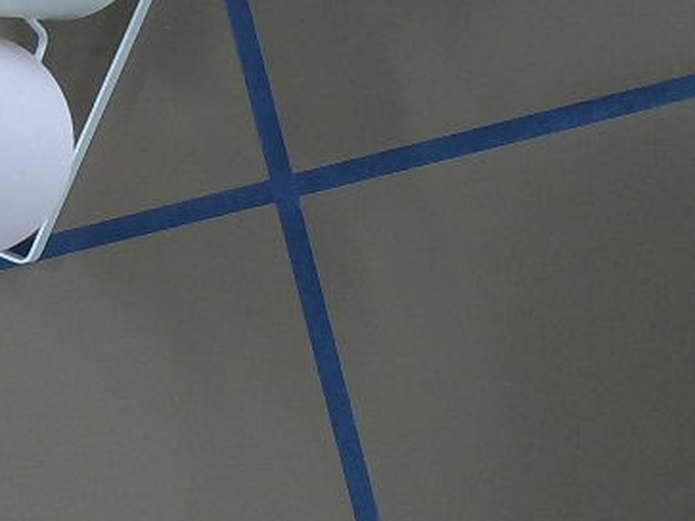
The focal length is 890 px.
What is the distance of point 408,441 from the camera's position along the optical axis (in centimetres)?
38.6

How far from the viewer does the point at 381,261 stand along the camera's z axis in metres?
0.382

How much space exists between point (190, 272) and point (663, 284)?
200 mm

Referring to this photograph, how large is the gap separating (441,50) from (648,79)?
88mm

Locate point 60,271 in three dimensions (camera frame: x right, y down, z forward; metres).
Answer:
(-0.123, 0.005, 0.372)

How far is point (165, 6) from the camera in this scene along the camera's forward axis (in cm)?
37.1

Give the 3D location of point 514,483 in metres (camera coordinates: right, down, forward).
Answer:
(0.069, 0.094, 0.389)

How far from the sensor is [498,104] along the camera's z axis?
38.4cm

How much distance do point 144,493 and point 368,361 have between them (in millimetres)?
111

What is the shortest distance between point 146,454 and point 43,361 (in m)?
0.060

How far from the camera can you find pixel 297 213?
0.379 metres

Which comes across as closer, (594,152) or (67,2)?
(67,2)

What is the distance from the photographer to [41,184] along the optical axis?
26.7 cm

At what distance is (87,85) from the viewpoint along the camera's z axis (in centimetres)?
36.9

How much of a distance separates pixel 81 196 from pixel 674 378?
0.263 metres

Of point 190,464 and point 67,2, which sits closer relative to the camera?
point 67,2

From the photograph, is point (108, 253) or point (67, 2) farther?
point (108, 253)

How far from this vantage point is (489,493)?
389 millimetres

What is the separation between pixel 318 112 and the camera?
0.378 metres

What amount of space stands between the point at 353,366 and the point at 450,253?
0.063 metres

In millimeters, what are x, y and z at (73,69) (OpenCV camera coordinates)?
(-117, -81, 368)
